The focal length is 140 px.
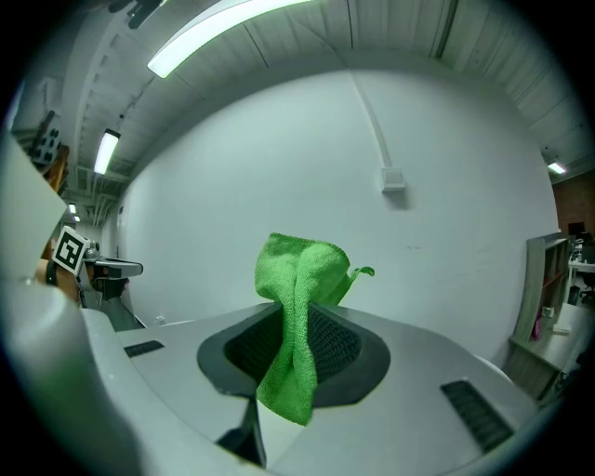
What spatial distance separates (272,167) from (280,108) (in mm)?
407

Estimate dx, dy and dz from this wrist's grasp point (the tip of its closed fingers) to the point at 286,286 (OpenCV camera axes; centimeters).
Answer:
(-0.2, -1.2, 0.4)

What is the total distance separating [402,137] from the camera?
0.465m

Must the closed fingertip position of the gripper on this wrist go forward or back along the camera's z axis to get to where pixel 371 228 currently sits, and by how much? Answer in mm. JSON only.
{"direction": "forward", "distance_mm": 393}

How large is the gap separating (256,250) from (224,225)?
9.47 inches

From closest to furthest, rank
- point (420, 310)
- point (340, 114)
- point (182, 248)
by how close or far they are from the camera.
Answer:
point (420, 310), point (340, 114), point (182, 248)

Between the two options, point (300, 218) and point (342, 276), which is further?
point (300, 218)

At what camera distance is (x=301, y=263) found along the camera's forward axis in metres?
0.120

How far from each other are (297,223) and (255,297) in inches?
15.60

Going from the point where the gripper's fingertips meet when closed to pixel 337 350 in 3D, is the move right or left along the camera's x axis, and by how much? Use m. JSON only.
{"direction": "right", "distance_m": 0.030}

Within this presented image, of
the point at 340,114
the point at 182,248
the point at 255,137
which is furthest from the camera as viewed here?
the point at 182,248

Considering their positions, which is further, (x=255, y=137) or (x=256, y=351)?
(x=255, y=137)

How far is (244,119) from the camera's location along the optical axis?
70.8 centimetres

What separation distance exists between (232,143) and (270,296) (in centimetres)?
93.4

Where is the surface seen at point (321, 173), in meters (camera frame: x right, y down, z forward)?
(0.101, -0.267, 0.563)

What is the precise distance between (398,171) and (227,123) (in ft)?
3.488

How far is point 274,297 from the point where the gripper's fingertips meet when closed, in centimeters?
1.3

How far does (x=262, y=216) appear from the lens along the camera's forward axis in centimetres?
63.1

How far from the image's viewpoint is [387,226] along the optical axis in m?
0.483

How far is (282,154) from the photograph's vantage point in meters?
0.617

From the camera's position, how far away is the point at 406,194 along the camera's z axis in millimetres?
463

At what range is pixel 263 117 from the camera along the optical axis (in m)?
0.665

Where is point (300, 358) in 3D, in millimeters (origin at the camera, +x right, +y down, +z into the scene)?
(3, 96, 90)

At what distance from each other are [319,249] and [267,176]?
0.615m

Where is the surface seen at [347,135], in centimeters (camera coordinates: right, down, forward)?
(22.5, -45.6, 53.5)

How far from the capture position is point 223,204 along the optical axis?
705 millimetres
